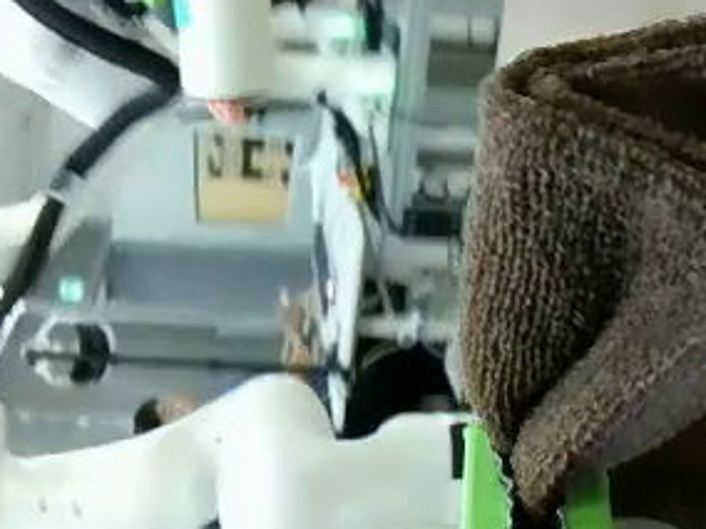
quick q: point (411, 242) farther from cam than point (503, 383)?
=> Yes
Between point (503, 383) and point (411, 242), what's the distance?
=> About 2.17 m apart.
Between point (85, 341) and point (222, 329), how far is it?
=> My estimate is 3.06 m.
